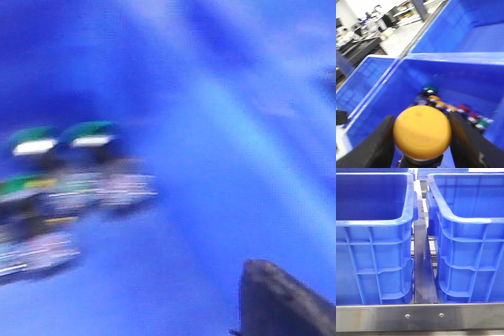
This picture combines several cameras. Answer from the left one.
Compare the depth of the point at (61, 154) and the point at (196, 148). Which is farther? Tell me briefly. Farther: the point at (61, 154)
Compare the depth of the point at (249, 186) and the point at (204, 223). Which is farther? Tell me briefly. Farther: the point at (204, 223)
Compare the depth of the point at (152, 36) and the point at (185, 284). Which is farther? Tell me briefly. Farther: the point at (185, 284)
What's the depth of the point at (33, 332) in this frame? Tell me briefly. Its depth is about 36.7 cm.
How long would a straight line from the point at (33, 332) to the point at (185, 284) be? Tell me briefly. approx 12.0 cm
